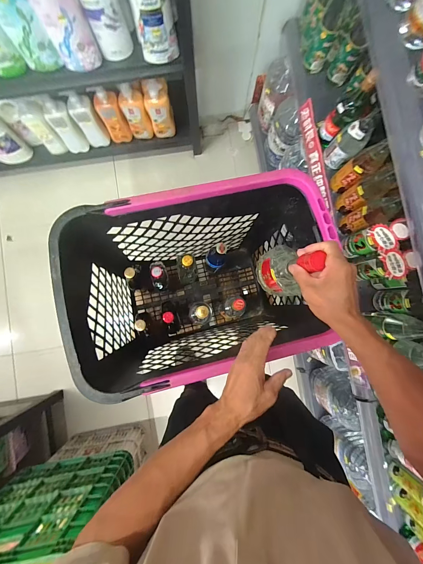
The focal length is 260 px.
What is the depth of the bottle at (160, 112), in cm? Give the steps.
Edge pixels: (151, 78), (165, 138)
Real size ≈ 24.8 cm
Apparent size = √((165 - 151)² + (138 - 78)²) = 62 px
Depth = focal length × real size / apparent size = 260 × 24.8 / 62 = 104.0 cm
